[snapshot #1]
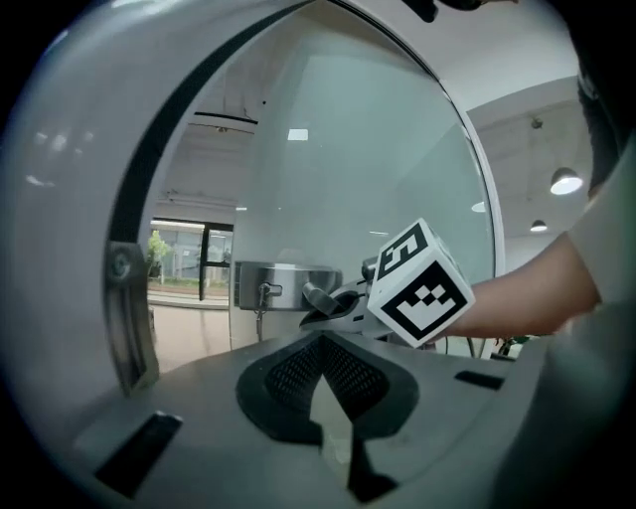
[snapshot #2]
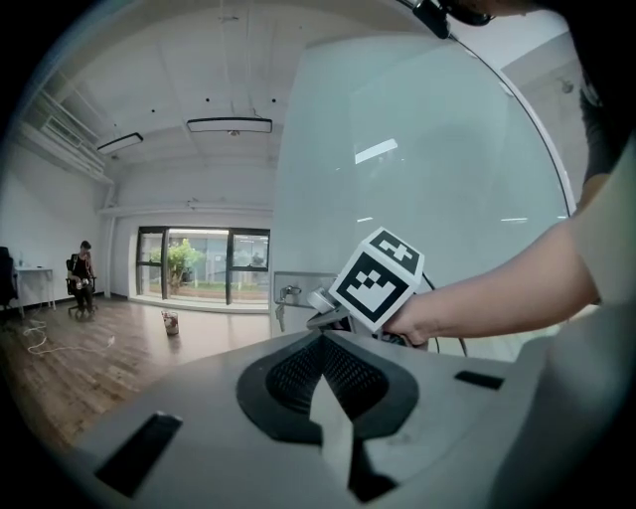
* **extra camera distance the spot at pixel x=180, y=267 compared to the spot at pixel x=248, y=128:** 1.24 m
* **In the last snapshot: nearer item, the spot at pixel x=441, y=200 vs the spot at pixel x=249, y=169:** the spot at pixel x=441, y=200
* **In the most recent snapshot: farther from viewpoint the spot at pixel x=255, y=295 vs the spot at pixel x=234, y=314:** the spot at pixel x=255, y=295
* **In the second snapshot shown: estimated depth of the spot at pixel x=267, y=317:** 2.79 m
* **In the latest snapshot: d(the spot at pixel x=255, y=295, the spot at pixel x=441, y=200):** 3.55 m
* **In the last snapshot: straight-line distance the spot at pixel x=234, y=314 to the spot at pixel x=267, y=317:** 0.72 m
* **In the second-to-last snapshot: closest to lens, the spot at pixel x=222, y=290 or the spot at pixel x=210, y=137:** the spot at pixel x=210, y=137
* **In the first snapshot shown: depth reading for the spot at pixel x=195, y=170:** 2.36 m
